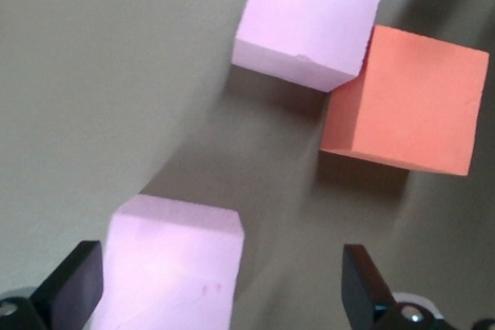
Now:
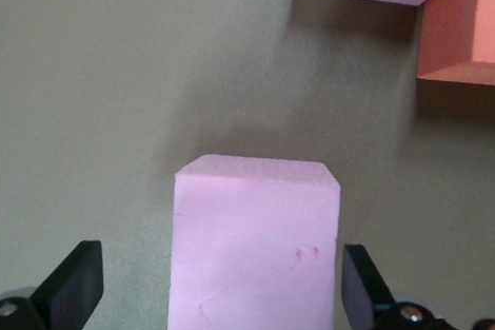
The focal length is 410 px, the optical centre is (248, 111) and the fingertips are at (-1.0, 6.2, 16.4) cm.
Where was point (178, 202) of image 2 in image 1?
[111, 238]
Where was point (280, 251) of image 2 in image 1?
[190, 285]
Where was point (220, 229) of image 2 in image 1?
[143, 262]
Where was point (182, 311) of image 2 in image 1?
out of view
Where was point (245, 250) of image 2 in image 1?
[161, 282]
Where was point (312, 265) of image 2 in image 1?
[215, 298]
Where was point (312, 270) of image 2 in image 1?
[214, 302]
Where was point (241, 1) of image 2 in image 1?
[186, 67]
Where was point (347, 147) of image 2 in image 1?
[258, 199]
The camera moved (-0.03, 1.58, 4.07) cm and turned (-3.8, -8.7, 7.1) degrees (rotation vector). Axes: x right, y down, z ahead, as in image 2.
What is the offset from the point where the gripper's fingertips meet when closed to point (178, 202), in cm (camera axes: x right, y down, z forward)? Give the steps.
In image 1: (111, 238)
Lens distortion: small
Corrected for the turn = (111, 238) rotated by (3.8, 8.7, -7.1) degrees = (193, 216)
Parallax in x = 193 - 178 = 15 px
Pixels from centre = 193 - 248 = -55 px
Depth = (focal length × move right - pixels from centre × move ahead) / parallax = (410 × (-0.03) - (-55) × 4.07) / 15 = (-12.3 - (-223.85)) / 15 = 211.55 / 15 = 14.1 cm
Right of the camera = (x - centre x) × depth / focal length = (178 - 248) × 14.1 / 410 = -2.4 cm
Down from the camera = (y - centre y) × depth / focal length = (202 - 111) × 14.1 / 410 = 3.1 cm
From the fingertips = (right, down, depth) - fingertips = (-2.4, 3.1, 14.1) - (-1.0, 6.2, 16.4) = (-1.4, -3.1, -2.3) cm
Between the fingers? no
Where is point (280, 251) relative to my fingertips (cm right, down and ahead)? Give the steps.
In image 1: (190, 285)
Lens distortion: small
Corrected for the turn = (190, 285) rotated by (3.8, 8.7, -7.1) degrees = (273, 255)
Parallax in x = 273 - 280 = -7 px, too small to triangulate
Estimated depth ≈ 14.6 cm
Right of the camera = (x - centre x) × depth / focal length = (280 - 248) × 14.6 / 410 = 1.1 cm
Down from the camera = (y - centre y) × depth / focal length = (251 - 111) × 14.6 / 410 = 5.0 cm
From the fingertips = (right, down, depth) - fingertips = (1.1, 5.0, 14.6) - (-1.0, 6.2, 16.4) = (2.1, -1.2, -1.8) cm
Between the fingers? maybe
